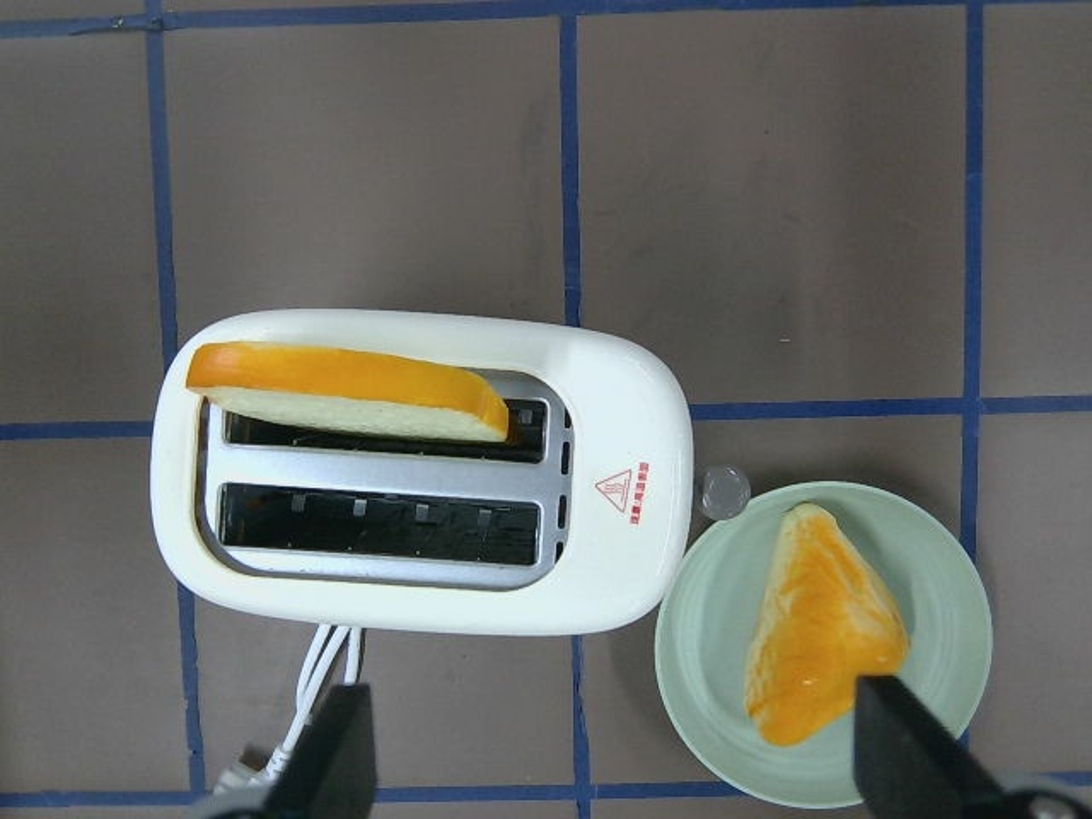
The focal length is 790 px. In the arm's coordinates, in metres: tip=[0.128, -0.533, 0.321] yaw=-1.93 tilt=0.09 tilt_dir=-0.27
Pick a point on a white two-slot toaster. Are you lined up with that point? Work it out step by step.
White two-slot toaster: at (632, 412)
Where the gripper would land: (584, 543)
Offset right in the picture ≈ 0.021 m
Offset up in the picture ≈ 0.053 m
Picture right, in the arm's axes = (cos(yaw), sin(yaw)) = (cos(-1.93), sin(-1.93)) = (-0.352, -0.936)
Picture up, in the arm's axes = (-sin(yaw), cos(yaw)) = (0.936, -0.352)
Move = offset right × picture right + offset up × picture up = 0.021 × (-0.352, -0.936) + 0.053 × (0.936, -0.352) = (0.042, -0.038) m
Goal = tip + move = (0.128, -0.533) + (0.042, -0.038) = (0.170, -0.571) m
Distance to move = √(0.042² + (-0.038)²) = 0.057 m
Lined up (within 0.02 m)? 0.057 ≥ 0.02, so no
